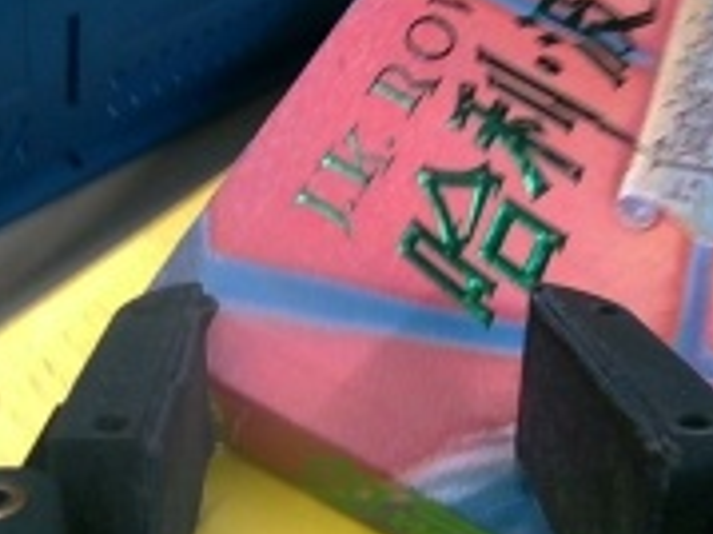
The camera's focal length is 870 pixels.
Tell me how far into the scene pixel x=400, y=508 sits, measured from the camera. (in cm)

Close to 10.0 centimetres.

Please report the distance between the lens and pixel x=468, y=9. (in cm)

Close to 16.3 centimetres.

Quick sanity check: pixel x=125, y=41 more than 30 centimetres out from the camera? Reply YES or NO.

NO

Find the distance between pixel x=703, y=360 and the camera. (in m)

Around 0.131 metres.

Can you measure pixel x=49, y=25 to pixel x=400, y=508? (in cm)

Around 11.2 centimetres, point to point.

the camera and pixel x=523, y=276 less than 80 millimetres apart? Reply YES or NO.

NO

